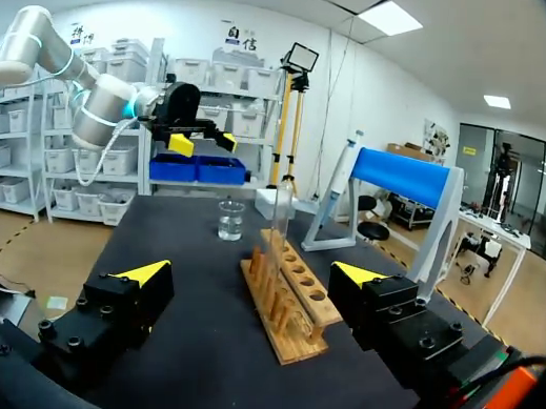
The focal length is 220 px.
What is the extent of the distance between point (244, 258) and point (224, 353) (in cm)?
25.0

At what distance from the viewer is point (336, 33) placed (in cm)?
228.9

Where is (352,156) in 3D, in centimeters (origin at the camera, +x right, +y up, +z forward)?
(17.2, 10.0, 44.5)

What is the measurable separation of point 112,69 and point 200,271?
198.4cm

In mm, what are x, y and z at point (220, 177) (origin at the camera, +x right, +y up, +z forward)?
(-450, 233, 1856)

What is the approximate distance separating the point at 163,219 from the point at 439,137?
515.0 centimetres

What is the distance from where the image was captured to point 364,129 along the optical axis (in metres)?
2.920

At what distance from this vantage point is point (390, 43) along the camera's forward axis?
2.190 metres

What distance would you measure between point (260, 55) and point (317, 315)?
8.657ft

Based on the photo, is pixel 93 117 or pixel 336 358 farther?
pixel 93 117

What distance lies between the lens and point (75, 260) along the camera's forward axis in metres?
1.168

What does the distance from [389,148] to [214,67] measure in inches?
107.72

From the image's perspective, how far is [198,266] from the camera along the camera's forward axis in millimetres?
415

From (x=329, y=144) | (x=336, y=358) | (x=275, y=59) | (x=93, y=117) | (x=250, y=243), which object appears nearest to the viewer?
(x=336, y=358)

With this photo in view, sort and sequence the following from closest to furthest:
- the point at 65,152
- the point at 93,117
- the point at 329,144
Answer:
the point at 93,117, the point at 65,152, the point at 329,144

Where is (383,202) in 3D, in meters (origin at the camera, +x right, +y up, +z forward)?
(1.634, 0.005, 2.995)

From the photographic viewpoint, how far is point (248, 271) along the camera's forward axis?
40.7cm

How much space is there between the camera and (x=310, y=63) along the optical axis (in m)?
1.649

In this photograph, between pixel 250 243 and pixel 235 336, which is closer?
pixel 235 336

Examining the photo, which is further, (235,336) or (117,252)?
(117,252)

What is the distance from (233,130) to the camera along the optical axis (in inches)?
70.94

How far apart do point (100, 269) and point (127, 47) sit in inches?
76.71

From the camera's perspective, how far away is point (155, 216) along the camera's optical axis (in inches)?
23.22
